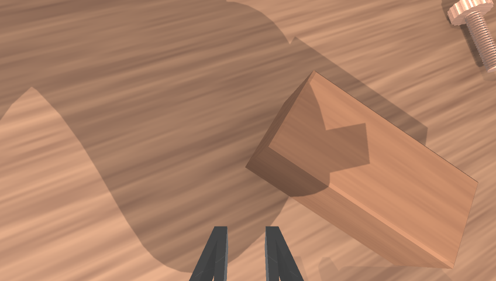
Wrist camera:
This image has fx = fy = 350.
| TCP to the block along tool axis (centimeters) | 6 |
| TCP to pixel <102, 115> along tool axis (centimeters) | 10 |
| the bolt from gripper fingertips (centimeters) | 26 |
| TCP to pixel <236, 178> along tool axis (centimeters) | 8 |
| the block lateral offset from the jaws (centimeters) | right by 6 |
